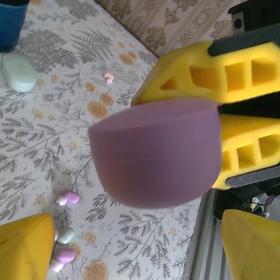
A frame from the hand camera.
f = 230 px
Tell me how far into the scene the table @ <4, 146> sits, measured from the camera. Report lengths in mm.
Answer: about 276 millimetres
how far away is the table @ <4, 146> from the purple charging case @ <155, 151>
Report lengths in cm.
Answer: about 28.2 centimetres
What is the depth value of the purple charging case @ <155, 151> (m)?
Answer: about 0.053 metres
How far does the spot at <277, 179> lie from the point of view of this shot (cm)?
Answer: about 39.4 centimetres
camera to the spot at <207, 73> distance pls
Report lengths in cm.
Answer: about 9.4 centimetres
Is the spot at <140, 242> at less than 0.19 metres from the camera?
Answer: nope
